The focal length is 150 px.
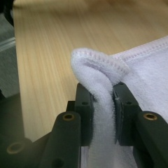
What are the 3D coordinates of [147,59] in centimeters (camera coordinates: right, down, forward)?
(5.3, -2.1, 12.6)

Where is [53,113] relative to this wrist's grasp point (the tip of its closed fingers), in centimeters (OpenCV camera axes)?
(-3.6, 1.6, 1.6)

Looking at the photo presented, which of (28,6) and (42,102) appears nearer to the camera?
(42,102)

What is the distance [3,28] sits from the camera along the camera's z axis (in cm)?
138.6

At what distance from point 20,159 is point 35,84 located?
0.333 feet

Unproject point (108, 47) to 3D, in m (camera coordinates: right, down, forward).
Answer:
(0.025, -0.037, 0.153)

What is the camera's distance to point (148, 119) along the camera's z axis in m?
0.067

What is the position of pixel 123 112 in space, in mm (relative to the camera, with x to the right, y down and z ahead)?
(20, 14, 76)

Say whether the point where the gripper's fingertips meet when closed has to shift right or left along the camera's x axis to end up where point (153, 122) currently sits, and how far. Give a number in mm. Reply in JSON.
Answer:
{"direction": "right", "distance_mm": 19}

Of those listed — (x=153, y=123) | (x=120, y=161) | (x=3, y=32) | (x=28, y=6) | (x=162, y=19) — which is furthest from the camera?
(x=3, y=32)

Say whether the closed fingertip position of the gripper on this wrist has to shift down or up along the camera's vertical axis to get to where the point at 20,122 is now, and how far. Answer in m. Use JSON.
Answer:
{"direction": "down", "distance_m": 0.049}

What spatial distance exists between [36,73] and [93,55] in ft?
0.248

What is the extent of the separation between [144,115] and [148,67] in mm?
62

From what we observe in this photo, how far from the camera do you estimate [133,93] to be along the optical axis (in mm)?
107

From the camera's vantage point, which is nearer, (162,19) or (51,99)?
(51,99)

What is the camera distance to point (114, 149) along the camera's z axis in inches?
3.38

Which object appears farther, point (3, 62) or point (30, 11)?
point (3, 62)

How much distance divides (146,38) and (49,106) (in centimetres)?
11.3

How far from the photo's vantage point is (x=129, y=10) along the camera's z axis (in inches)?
6.88

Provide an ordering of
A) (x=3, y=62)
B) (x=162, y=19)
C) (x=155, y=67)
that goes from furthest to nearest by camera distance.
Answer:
1. (x=3, y=62)
2. (x=162, y=19)
3. (x=155, y=67)

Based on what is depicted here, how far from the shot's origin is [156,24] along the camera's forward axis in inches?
6.17

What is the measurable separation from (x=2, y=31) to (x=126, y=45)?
1.504m

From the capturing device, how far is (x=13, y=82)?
1.060m

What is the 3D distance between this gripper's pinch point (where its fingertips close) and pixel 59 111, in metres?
0.038

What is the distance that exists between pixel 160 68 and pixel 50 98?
0.311ft

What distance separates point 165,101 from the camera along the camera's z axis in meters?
0.098

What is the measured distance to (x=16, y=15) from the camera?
213 mm
